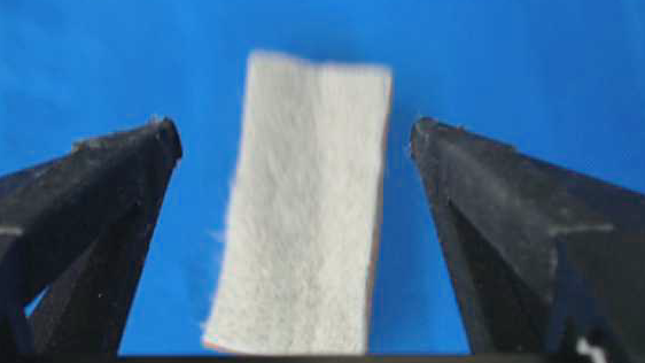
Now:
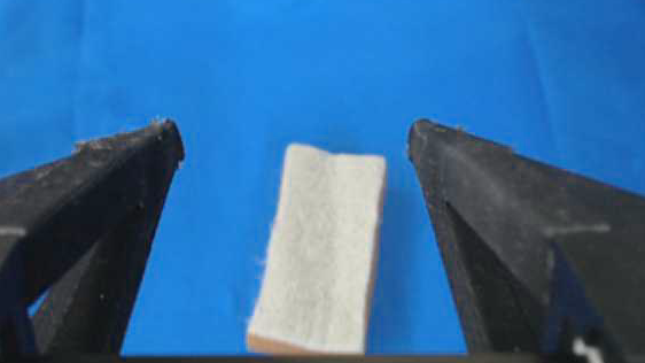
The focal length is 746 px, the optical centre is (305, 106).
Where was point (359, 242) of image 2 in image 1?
[357, 203]
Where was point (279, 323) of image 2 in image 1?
[246, 330]
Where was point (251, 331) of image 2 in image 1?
[209, 339]
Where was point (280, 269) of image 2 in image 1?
[245, 248]
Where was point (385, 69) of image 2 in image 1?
out of view
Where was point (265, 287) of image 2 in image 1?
[224, 276]
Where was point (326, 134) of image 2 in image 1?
[307, 32]
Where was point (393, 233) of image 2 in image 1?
[403, 174]
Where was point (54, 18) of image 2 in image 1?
out of view
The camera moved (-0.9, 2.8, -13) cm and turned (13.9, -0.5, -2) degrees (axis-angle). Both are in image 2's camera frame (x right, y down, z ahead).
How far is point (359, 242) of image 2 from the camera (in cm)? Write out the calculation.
Match in image 1: (357, 203)
Lens distortion: small
Corrected for the turn = (357, 203) rotated by (-13.9, 0.5, 2) degrees = (360, 399)
Parallax in y = 399 - 242 = 157 px
Pixels from centre = 399 - 106 = 293 px
Depth = (focal length * move down - pixels from centre * move ahead) / parallax = (746 * 2.8 - 293 * (-13)) / 157 = (2088.8 - (-3809)) / 157 = 5897.8 / 157 = 37.6 cm
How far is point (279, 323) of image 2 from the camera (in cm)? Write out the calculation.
Match in image 1: (246, 330)
Lens distortion: small
Corrected for the turn = (246, 330) rotated by (-13.9, 0.5, 2) degrees = (234, 545)
Parallax in y = 545 - 323 = 222 px
Pixels from centre = 545 - 106 = 439 px
Depth = (focal length * move down - pixels from centre * move ahead) / parallax = (746 * 2.8 - 439 * (-13)) / 222 = (2088.8 - (-5707)) / 222 = 7795.8 / 222 = 35.1 cm
